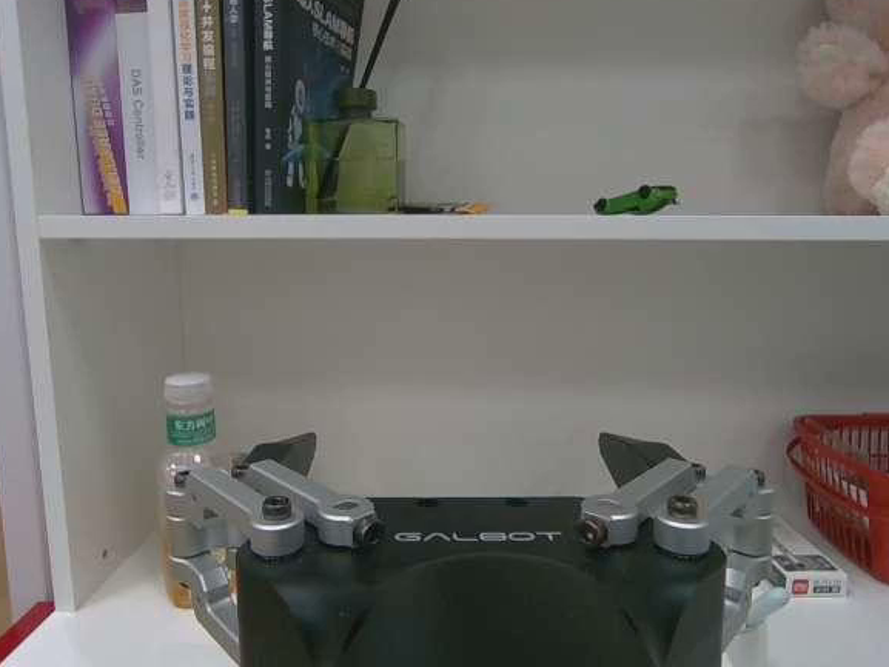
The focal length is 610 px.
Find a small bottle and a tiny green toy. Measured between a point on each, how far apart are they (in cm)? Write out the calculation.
Small bottle: pixel (355, 151), depth: about 57.5 cm
Tiny green toy: pixel (646, 201), depth: about 58.1 cm
Offset in the image plane: about 28.2 cm
Depth offset = 58.1 - 57.5 = 0.6 cm
Total distance = sqrt(offset in the image plane^2 + depth offset^2) = sqrt(28.2^2 + 0.6^2) = 28.2 cm
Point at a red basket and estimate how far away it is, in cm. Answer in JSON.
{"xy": [865, 506], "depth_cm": 57.2}
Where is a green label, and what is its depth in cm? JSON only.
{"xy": [187, 429], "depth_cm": 52.9}
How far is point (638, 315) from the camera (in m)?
0.710
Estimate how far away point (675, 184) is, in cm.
68.7
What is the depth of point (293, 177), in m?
0.551
